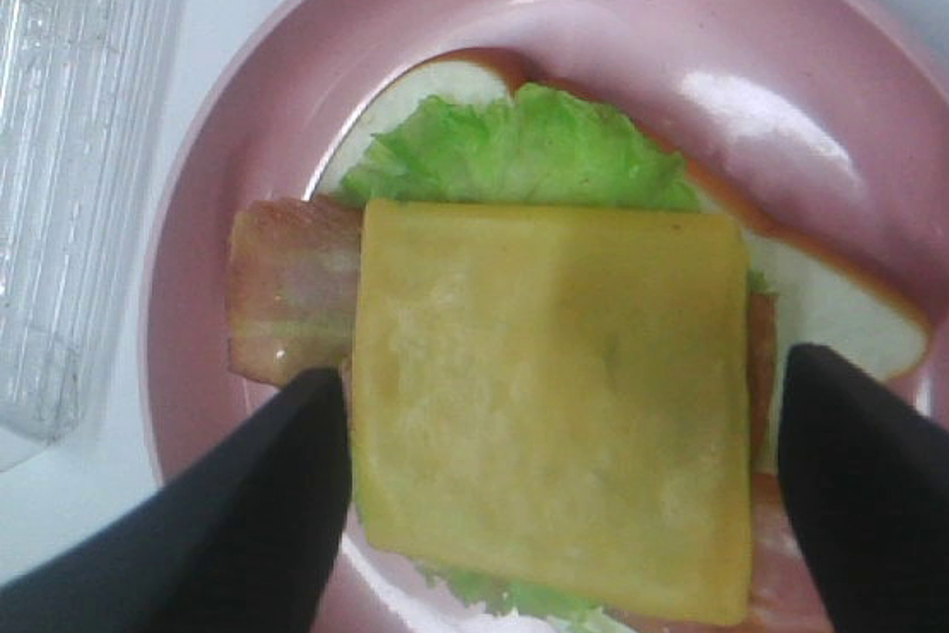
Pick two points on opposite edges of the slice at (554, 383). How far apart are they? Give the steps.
True size ≈ 7.6 cm
Endpoints: (547, 584), (561, 207)
Apparent size = √((561 − 547)² + (584 − 207)²) = 377 px
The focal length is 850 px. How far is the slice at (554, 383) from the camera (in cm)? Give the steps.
Distance = focal length × true size / apparent size = 850 × 7.6 / 377 = 17.1 cm
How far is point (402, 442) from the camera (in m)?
0.181
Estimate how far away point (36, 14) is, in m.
0.263
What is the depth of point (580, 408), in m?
0.166
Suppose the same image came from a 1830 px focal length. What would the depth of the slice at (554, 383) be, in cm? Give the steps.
Distance = focal length × true size / apparent size = 1830 × 7.6 / 377 = 36.9 cm
